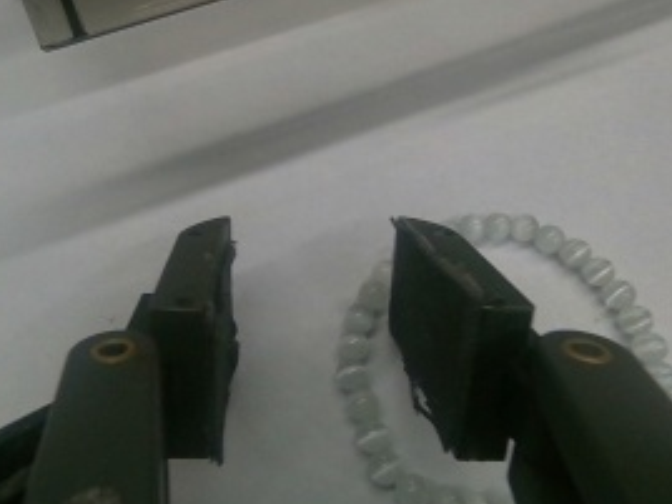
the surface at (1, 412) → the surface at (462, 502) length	9 cm
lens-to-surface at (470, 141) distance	14 cm
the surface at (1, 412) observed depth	9 cm
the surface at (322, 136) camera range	13 cm
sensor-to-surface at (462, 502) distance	10 cm
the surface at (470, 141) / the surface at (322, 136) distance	4 cm
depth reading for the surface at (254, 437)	10 cm
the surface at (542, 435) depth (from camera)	7 cm
